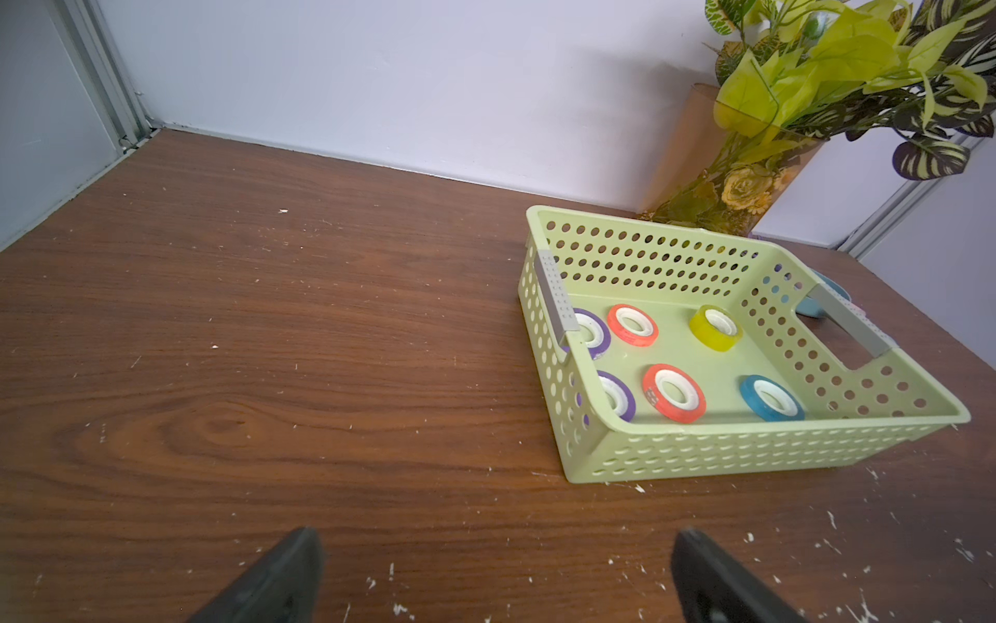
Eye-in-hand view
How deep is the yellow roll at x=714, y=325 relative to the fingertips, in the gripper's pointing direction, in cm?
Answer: approximately 27.0 centimetres
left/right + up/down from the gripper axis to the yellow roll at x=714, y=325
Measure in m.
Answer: right 0.228 metres, then down 0.073 metres
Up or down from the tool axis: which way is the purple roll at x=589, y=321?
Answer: down
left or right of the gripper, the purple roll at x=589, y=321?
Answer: right
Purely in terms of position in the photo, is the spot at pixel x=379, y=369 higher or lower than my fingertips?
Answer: higher
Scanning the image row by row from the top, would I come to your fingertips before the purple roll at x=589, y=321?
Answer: no
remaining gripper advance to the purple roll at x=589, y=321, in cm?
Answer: approximately 25.0 centimetres
